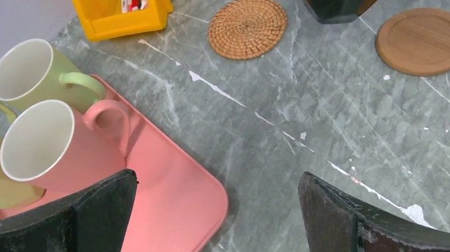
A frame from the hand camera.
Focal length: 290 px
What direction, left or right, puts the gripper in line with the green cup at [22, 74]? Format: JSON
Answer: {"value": "left"}
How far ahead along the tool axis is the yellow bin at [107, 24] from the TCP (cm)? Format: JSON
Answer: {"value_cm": 30.1}
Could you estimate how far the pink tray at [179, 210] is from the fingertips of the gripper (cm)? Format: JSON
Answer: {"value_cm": 17.6}
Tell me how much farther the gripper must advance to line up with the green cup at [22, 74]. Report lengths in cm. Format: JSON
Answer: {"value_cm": 19.3}
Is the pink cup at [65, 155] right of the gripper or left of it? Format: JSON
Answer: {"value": "left"}
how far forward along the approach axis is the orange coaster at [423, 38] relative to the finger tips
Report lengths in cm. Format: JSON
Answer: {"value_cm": 20.6}
